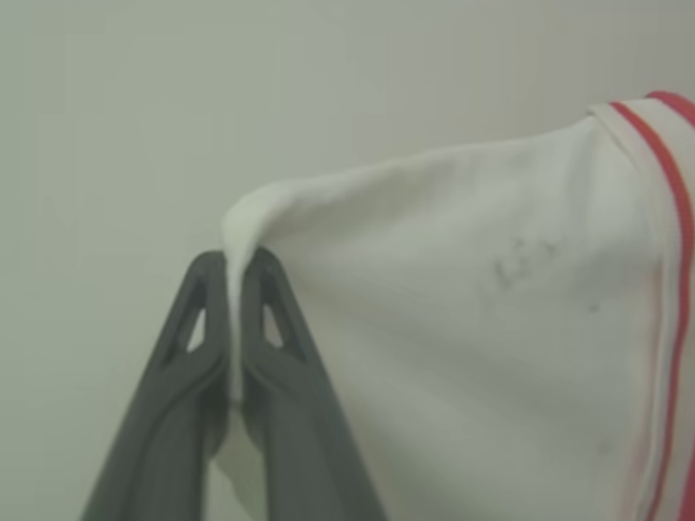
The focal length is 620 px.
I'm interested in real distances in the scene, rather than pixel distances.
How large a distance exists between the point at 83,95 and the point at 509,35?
0.172 meters

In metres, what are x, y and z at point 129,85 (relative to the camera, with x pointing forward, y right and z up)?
(0.227, -0.084, 0.068)

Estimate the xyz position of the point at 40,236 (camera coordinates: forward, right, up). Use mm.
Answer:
(229, -121, 9)

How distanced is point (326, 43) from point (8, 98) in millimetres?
126

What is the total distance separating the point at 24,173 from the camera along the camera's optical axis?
8.82 inches

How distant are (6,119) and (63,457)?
0.458 ft

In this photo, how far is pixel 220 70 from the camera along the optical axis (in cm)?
23.3

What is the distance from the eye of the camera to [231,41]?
0.232 m

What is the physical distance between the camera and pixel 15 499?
0.243m

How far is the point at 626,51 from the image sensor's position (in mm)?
265

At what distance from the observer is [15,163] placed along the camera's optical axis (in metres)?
0.223

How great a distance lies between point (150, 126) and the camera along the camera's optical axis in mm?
231

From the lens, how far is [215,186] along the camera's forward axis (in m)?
0.239

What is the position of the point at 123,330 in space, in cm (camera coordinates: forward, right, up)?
(24.1, -9.1, -2.9)

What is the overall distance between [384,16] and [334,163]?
6.1 centimetres

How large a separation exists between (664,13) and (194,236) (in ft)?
0.706

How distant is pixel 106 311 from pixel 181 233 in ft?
0.145

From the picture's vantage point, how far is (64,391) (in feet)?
0.788
